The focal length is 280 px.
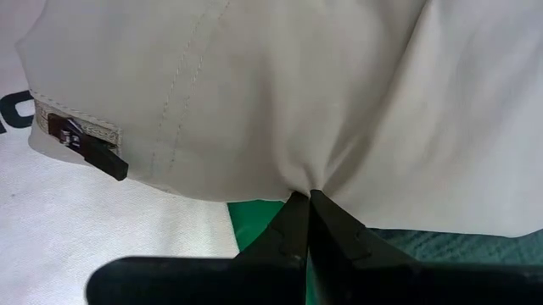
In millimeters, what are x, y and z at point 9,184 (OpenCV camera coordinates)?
(-150, 16, 154)

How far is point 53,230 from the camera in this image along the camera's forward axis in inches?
6.12

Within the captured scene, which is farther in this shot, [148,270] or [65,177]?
[65,177]

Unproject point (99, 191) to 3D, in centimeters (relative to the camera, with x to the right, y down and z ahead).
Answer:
(-10.4, 2.1, 16.2)

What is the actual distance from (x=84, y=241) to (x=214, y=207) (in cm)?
7.6

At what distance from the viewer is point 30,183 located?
6.13 inches

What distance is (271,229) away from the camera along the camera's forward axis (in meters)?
0.071

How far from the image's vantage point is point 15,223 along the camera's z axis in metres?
0.153

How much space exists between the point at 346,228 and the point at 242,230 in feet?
0.376

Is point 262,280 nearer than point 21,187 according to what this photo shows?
Yes

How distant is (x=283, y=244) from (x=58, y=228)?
158mm

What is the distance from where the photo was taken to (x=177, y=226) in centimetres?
16.8

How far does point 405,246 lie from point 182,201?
14.4 cm

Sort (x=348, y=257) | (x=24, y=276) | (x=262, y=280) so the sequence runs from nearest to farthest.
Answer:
(x=262, y=280), (x=348, y=257), (x=24, y=276)

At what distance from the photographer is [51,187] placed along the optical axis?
158mm

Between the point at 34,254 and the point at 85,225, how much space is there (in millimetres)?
29

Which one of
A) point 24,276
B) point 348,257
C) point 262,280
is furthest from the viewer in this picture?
point 24,276

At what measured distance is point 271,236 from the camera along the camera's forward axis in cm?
6.7

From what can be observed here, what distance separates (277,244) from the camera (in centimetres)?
6.3

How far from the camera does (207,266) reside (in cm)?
3.5

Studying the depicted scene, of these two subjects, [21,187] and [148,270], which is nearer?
[148,270]

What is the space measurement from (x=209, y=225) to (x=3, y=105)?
0.137m

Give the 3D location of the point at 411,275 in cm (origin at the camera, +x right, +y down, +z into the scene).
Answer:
(1.8, 1.6, 3.5)
